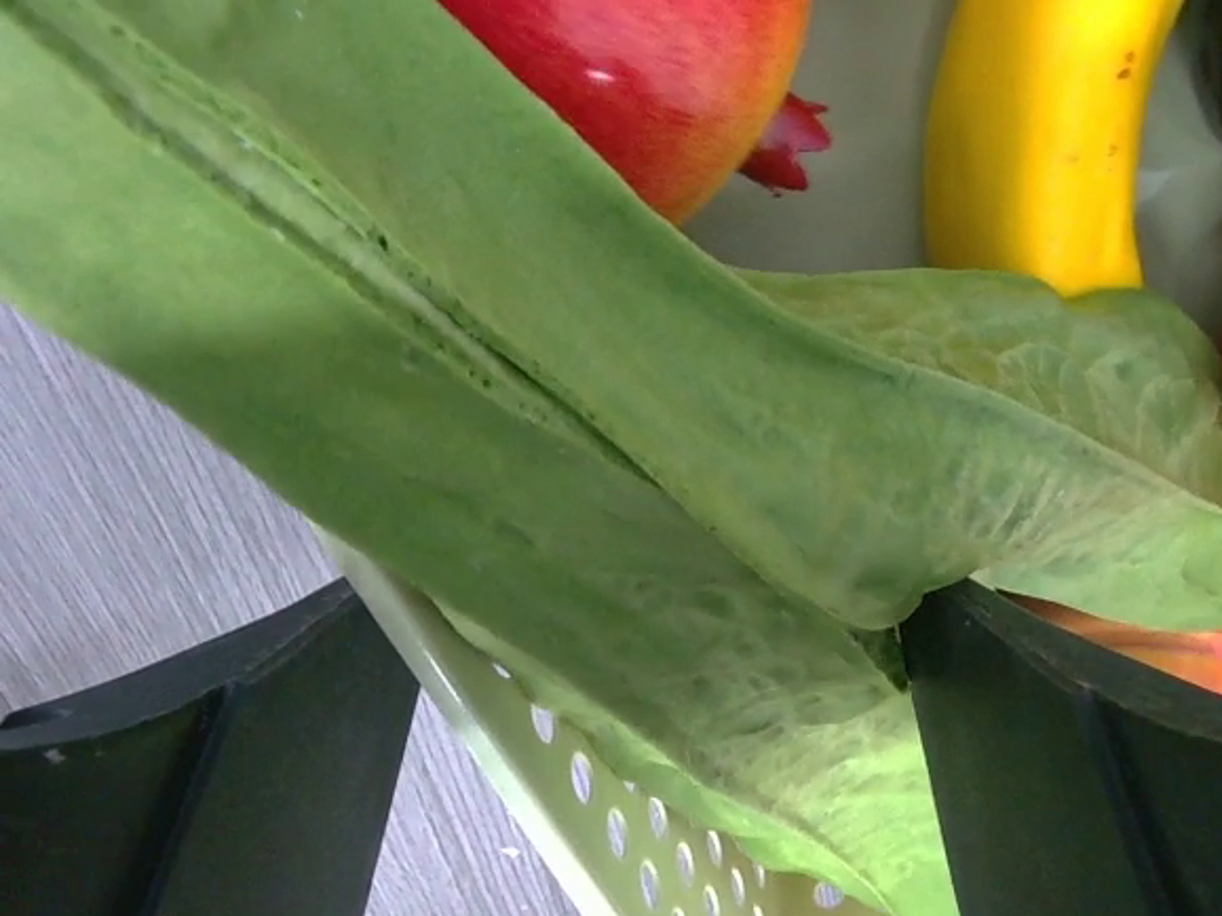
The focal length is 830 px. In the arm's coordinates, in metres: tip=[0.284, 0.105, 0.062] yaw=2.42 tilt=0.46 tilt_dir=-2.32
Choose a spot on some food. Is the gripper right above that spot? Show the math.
Food: pixel (1052, 51)
Going straight down, the gripper lands at: (663, 570)
Offset right in the image ≈ 0.057 m
Offset up in the image ≈ 0.085 m
Image right, in the arm's axes = (cos(yaw), sin(yaw)) = (cos(2.42), sin(2.42)) = (-0.751, 0.661)
Image up, in the arm's axes = (-sin(yaw), cos(yaw)) = (-0.661, -0.751)
Move = offset right * image right + offset up * image up = 0.057 * (-0.751, 0.661) + 0.085 * (-0.661, -0.751) = (-0.099, -0.026) m
Target = tip + move = (0.284, 0.105) + (-0.099, -0.026) = (0.185, 0.079) m
Length of the move = sqrt((-0.099)^2 + (-0.026)^2) = 0.102 m
Lined up (within 0.02 m)? 0.102 >= 0.02, so no
